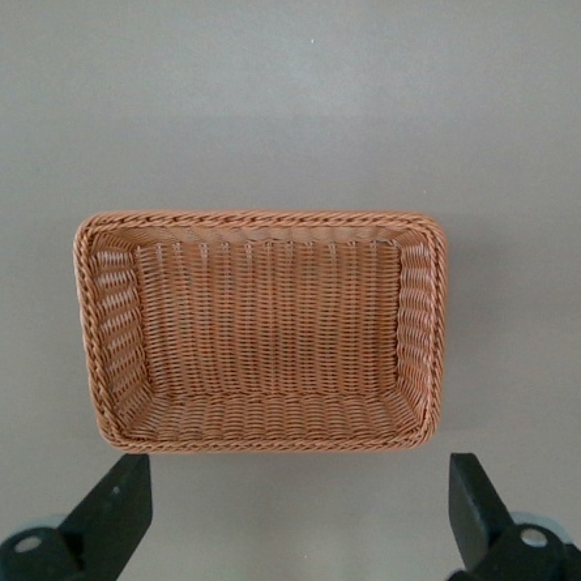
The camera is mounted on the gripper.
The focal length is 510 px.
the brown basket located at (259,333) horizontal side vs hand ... left
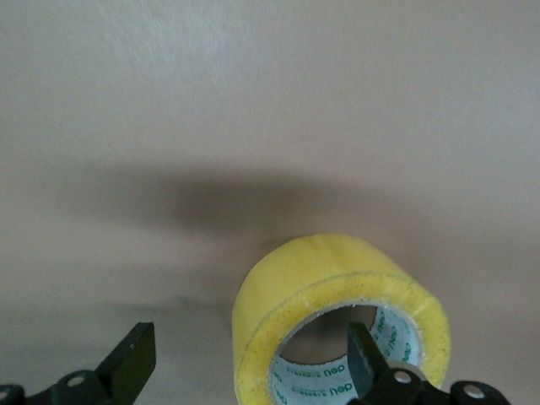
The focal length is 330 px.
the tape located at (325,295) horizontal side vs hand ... right
